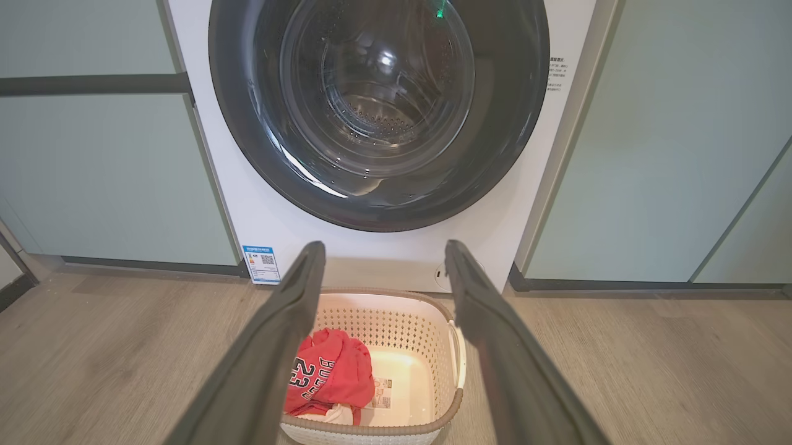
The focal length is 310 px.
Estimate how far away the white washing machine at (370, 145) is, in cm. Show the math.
Real size ≈ 59.7 cm
Edges: (206, 145), (550, 145)
Size in pixels = 550 - 206 = 344 px
Distance = focal length × real size / size in pixels = 310 × 59.7 / 344 = 53.8 cm
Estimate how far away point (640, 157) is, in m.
0.522
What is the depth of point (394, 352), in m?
0.607
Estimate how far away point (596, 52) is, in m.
0.432
